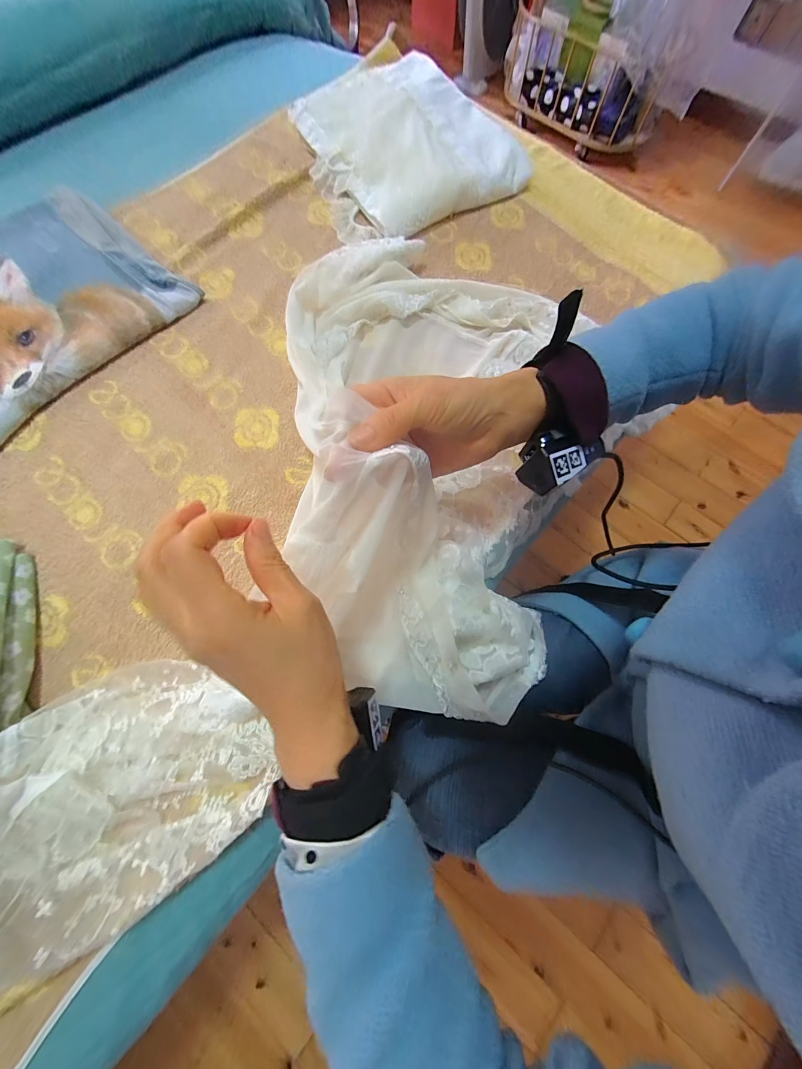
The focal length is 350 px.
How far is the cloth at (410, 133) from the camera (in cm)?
48.4
